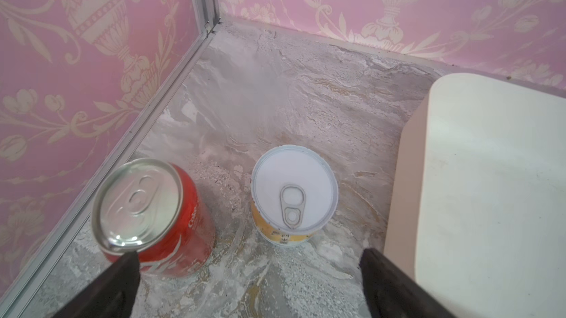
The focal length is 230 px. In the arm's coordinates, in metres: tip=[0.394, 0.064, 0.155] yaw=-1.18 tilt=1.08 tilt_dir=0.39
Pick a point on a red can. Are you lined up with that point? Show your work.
Red can: at (150, 213)
Where the gripper would land if lowered vertically: (248, 282)
Offset right in the picture ≈ -0.058 m
Offset up in the picture ≈ 0.026 m
Picture right, in the arm's axes = (cos(yaw), sin(yaw)) = (cos(-1.18), sin(-1.18)) = (0.381, -0.925)
Picture up, in the arm's axes = (-sin(yaw), cos(yaw)) = (0.925, 0.381)
Move = offset right · picture right + offset up · picture up = -0.058 · (0.381, -0.925) + 0.026 · (0.925, 0.381) = (0.002, 0.064) m
Goal = tip + move = (0.394, 0.064) + (0.002, 0.064) = (0.396, 0.128) m
Length of the move = √(0.002² + 0.064²) = 0.064 m
Lined up (within 0.02 m)? 0.064 ≥ 0.02, so no
